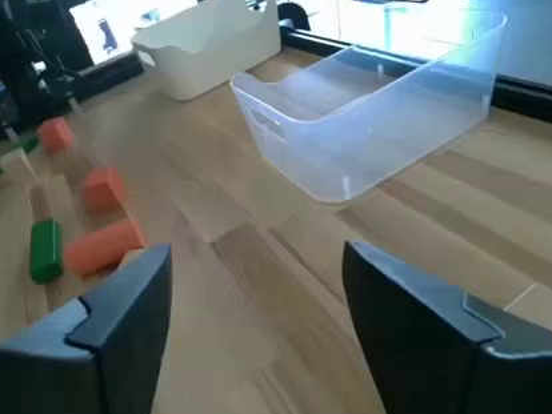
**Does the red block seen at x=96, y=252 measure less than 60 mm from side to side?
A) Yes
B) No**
A)

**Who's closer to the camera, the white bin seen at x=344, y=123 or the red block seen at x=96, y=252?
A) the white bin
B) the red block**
A)

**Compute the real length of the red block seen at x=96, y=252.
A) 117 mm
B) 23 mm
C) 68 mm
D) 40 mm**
C)

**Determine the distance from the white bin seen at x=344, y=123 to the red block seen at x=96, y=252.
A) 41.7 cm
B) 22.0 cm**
B)

